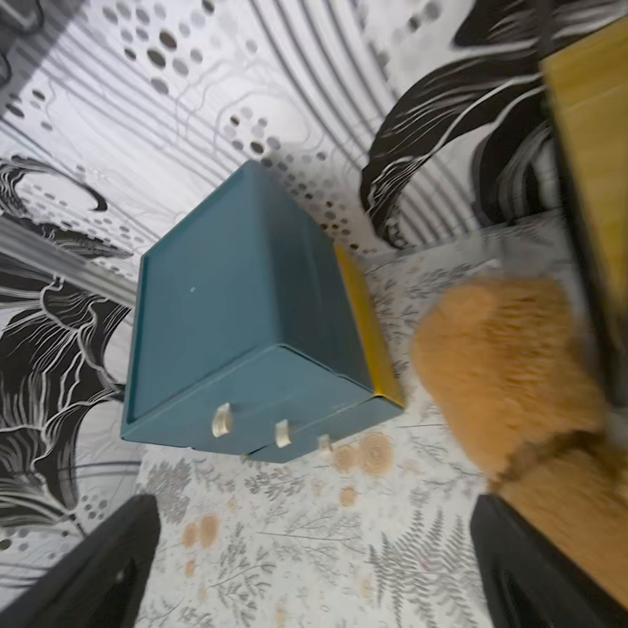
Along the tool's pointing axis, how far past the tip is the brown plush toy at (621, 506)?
Estimated 68 mm.

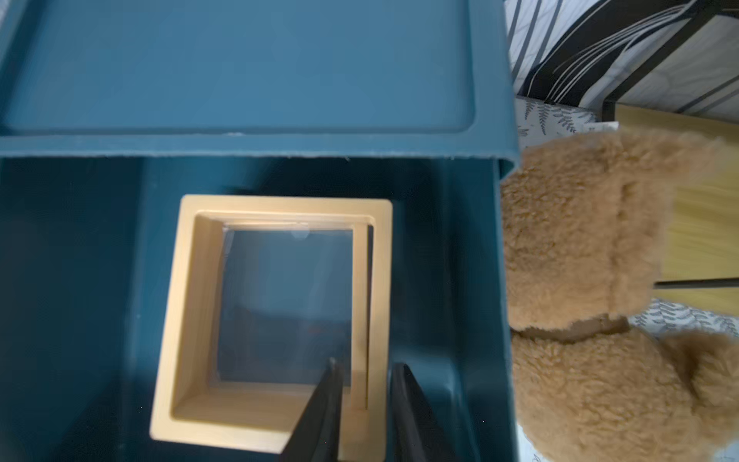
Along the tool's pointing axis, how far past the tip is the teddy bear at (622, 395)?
Estimated 39 mm.

